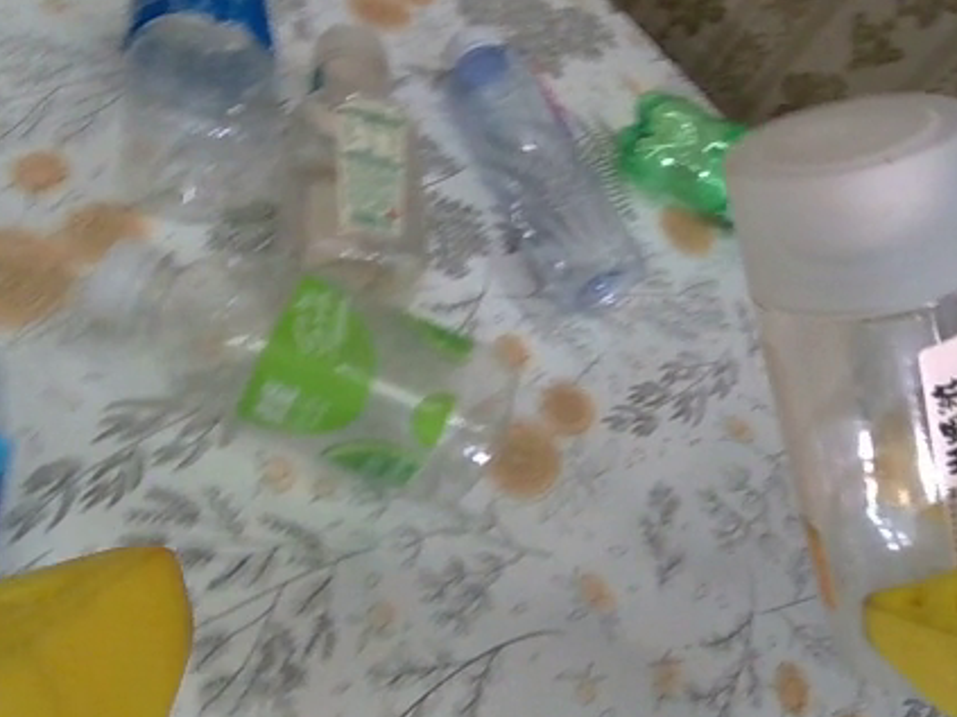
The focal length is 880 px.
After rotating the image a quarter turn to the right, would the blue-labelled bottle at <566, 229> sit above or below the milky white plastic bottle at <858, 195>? above
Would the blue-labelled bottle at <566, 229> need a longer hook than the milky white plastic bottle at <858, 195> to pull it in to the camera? yes
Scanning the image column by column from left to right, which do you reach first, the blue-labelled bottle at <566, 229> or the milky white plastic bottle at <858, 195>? the blue-labelled bottle
